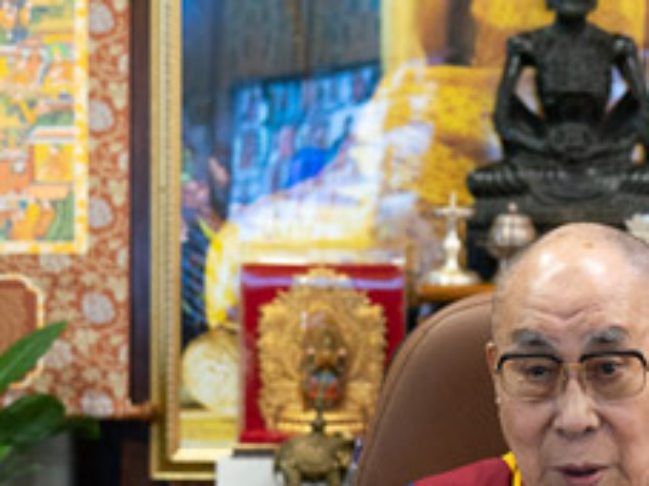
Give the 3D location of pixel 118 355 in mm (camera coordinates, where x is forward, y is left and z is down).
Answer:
(4378, 486, 270)

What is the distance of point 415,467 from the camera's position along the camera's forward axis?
2.68m

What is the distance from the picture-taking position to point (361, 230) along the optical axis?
435 centimetres

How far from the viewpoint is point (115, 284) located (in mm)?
4388

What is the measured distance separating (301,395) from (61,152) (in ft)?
2.76

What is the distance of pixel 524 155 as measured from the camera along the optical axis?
4.03 metres

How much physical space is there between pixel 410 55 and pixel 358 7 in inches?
6.8

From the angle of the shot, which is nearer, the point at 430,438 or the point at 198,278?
the point at 430,438

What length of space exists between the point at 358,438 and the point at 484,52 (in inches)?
39.7

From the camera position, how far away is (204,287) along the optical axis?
439 cm

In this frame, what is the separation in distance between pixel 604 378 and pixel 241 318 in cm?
205

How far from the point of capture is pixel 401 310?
165 inches

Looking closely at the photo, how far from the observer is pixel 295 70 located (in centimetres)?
437

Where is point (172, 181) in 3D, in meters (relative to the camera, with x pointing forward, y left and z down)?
(4.38, 0.36, -0.15)

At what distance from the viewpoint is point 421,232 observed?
4.32 metres

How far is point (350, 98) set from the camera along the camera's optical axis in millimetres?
4367

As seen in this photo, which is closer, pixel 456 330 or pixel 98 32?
pixel 456 330

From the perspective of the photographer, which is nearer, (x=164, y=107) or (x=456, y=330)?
(x=456, y=330)

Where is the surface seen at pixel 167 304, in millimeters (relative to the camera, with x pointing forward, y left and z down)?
(4397, 375, 148)

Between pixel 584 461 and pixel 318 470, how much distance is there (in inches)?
60.7

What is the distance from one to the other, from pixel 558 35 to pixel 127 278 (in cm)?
120
